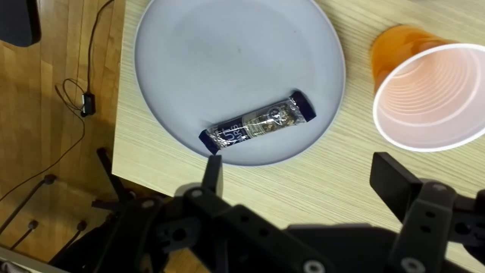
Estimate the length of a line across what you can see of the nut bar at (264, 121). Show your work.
True size ≈ 15.9 cm
Edges: (206, 147), (309, 103)
Size in the image = sqrt((309 - 206)^2 + (147 - 103)^2) = 112 px
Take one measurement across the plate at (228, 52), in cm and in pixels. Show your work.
True size ≈ 26.5 cm
Edges: (138, 83), (344, 83)
Size in the image = 344 - 138 = 206 px
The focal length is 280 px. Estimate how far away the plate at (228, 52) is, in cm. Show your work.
Depth = focal length * true size / size in the image = 280 * 26.5 / 206 = 36.0 cm
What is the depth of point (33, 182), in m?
1.856
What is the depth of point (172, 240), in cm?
10.3
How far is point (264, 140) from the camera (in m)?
0.399
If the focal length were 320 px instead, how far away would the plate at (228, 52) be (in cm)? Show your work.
Depth = focal length * true size / size in the image = 320 * 26.5 / 206 = 41.2 cm
